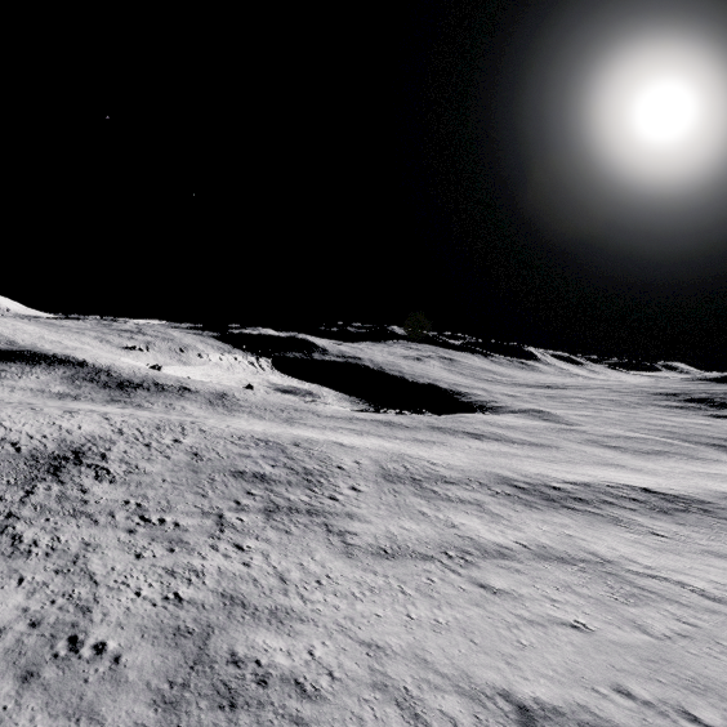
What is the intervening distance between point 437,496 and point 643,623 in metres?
17.8

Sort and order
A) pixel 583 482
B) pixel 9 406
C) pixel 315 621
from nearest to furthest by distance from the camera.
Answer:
pixel 315 621
pixel 583 482
pixel 9 406

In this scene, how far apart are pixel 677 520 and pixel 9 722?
41.9 m

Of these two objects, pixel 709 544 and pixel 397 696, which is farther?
pixel 709 544

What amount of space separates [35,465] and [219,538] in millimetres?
18697

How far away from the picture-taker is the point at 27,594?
52.7ft

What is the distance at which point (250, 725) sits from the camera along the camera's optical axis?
1045 cm

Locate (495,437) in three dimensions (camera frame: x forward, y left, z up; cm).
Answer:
(7853, -2499, -1470)

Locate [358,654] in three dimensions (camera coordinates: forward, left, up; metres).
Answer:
(13.70, 0.17, -10.12)

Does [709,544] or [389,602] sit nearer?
[389,602]

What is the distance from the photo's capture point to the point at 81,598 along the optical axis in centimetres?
1608

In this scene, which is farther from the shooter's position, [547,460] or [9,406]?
[547,460]

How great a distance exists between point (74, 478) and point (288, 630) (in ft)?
76.2

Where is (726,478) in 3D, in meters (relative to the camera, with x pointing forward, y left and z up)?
(58.50, -50.72, -16.62)

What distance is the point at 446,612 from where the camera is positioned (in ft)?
55.2

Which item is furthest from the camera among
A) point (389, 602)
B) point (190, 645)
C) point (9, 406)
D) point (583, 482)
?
point (9, 406)

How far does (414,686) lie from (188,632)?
8232 mm

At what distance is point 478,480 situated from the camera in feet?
130

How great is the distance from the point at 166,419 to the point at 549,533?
4532 centimetres

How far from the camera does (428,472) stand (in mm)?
40756

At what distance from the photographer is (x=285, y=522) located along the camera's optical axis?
25619 mm

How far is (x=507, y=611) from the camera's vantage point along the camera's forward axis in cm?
1727

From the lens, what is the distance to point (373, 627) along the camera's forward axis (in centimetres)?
1539
